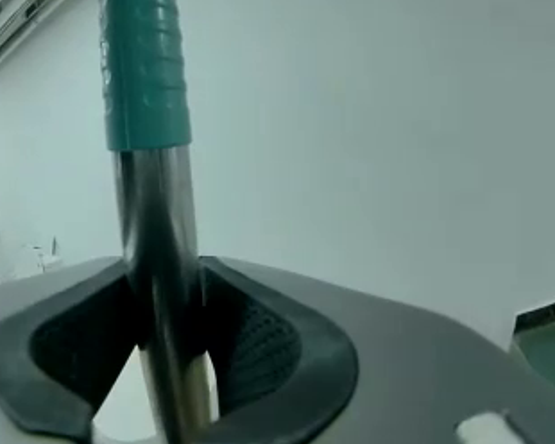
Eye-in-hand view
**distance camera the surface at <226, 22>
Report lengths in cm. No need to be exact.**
~93 centimeters

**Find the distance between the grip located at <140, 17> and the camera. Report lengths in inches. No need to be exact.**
~2 inches

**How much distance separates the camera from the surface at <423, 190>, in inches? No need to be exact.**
~39 inches

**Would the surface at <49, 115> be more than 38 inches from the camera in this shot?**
Yep

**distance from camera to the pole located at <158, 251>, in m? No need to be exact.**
~0.08 meters

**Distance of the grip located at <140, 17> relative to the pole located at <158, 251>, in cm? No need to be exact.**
~7 centimeters

